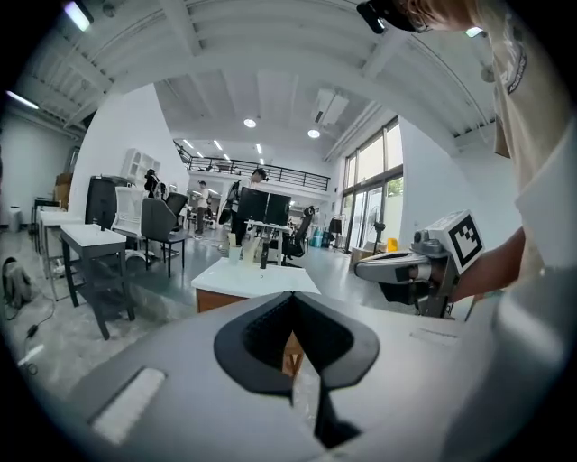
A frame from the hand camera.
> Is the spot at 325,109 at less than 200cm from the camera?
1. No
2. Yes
1
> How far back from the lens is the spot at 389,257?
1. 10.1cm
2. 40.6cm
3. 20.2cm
3
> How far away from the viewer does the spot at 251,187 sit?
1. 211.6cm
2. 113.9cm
1
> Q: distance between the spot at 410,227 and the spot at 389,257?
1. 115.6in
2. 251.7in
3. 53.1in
1
